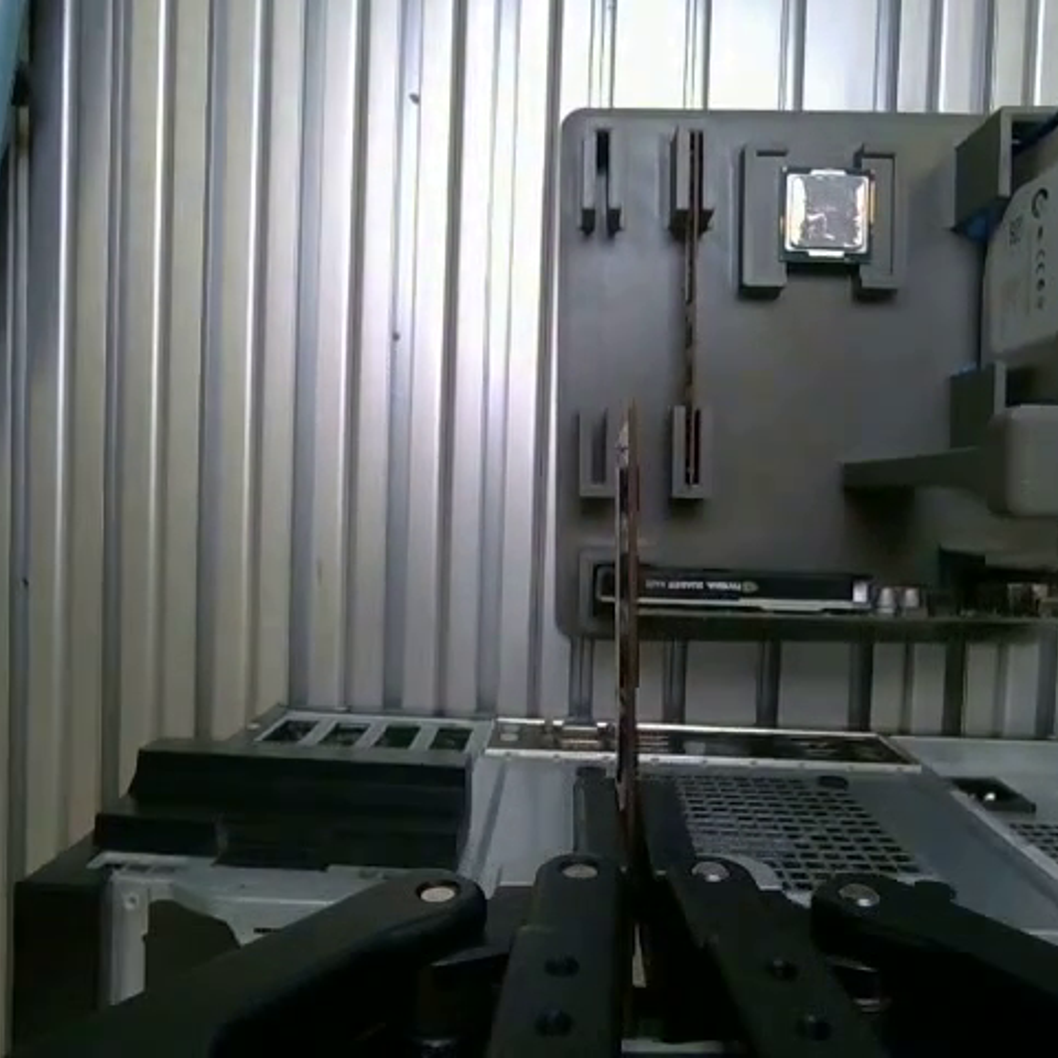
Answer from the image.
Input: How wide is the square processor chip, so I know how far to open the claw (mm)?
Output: 34 millimeters
